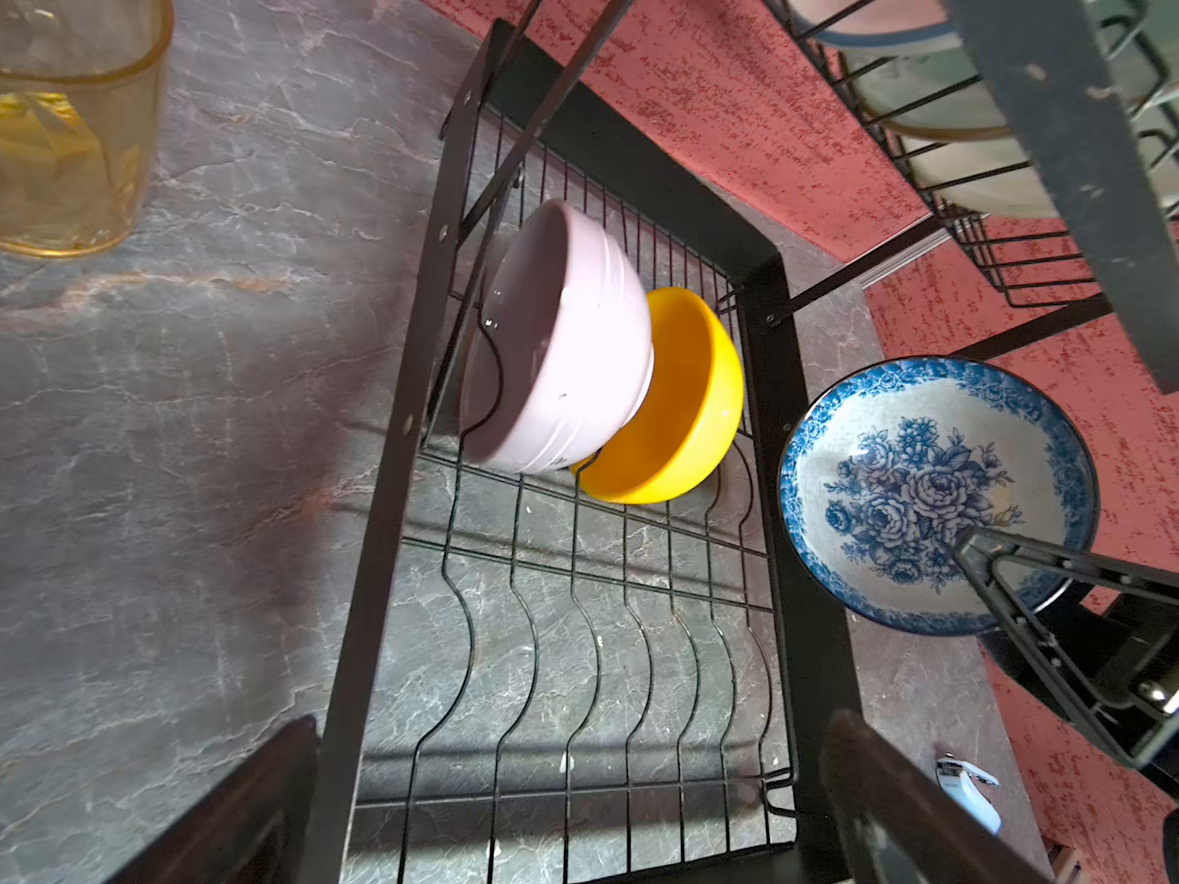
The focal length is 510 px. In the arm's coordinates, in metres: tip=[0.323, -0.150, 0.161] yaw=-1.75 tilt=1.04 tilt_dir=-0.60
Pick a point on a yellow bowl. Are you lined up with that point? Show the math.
Yellow bowl: pixel (665, 450)
Spot straight below the gripper: (347, 731)
Error right in the picture ≈ 0.099 m
Error up in the picture ≈ 0.108 m
Picture right, in the arm's axes = (cos(yaw), sin(yaw)) = (cos(-1.75), sin(-1.75)) = (-0.178, -0.984)
Picture up, in the arm's axes = (-sin(yaw), cos(yaw)) = (0.984, -0.178)
Move = error right * picture right + error up * picture up = 0.099 * (-0.178, -0.984) + 0.108 * (0.984, -0.178) = (0.089, -0.117) m
Target = tip + move = (0.323, -0.150) + (0.089, -0.117) = (0.412, -0.267) m
Distance to move = sqrt(0.089^2 + (-0.117)^2) = 0.147 m
Lined up (within 0.02 m)? 0.147 >= 0.02, so no
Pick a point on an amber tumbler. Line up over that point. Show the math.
Amber tumbler: pixel (7, 96)
Spot straight below the gripper: (347, 731)
Error right in the picture ≈ -0.131 m
Error up in the picture ≈ 0.141 m
Picture right, in the arm's axes = (cos(yaw), sin(yaw)) = (cos(-1.75), sin(-1.75)) = (-0.178, -0.984)
Picture up, in the arm's axes = (-sin(yaw), cos(yaw)) = (0.984, -0.178)
Move = error right * picture right + error up * picture up = -0.131 * (-0.178, -0.984) + 0.141 * (0.984, -0.178) = (0.162, 0.104) m
Target = tip + move = (0.323, -0.150) + (0.162, 0.104) = (0.485, -0.046) m
Distance to move = sqrt(0.162^2 + 0.104^2) = 0.193 m
Lined up already (within 0.02 m)? 0.193 >= 0.02, so no
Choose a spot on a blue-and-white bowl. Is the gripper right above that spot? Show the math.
Blue-and-white bowl: pixel (928, 447)
Spot straight below the gripper: (347, 731)
Error right in the picture ≈ 0.220 m
Error up in the picture ≈ 0.117 m
Picture right, in the arm's axes = (cos(yaw), sin(yaw)) = (cos(-1.75), sin(-1.75)) = (-0.178, -0.984)
Picture up, in the arm's axes = (-sin(yaw), cos(yaw)) = (0.984, -0.178)
Move = error right * picture right + error up * picture up = 0.220 * (-0.178, -0.984) + 0.117 * (0.984, -0.178) = (0.076, -0.237) m
Target = tip + move = (0.323, -0.150) + (0.076, -0.237) = (0.399, -0.387) m
Distance to move = sqrt(0.076^2 + (-0.237)^2) = 0.249 m
Lined up (within 0.02 m)? 0.249 >= 0.02, so no
